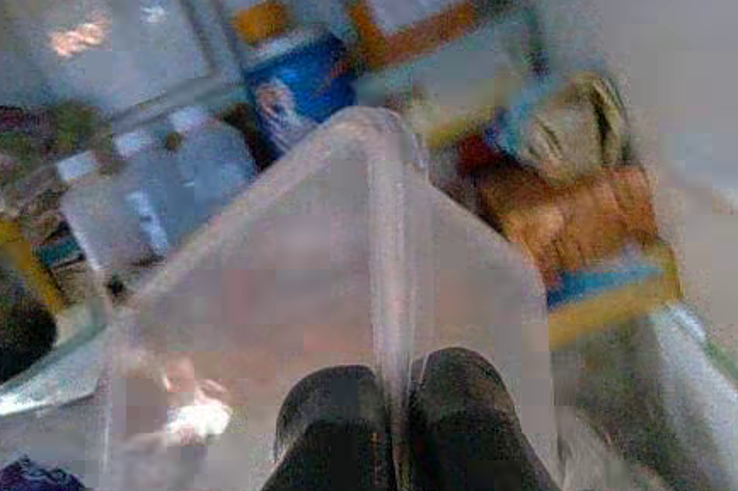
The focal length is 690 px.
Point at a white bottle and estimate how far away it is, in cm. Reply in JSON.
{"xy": [215, 162], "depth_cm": 41.6}
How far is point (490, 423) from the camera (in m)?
0.08
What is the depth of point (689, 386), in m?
0.29
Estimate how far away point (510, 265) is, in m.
0.15
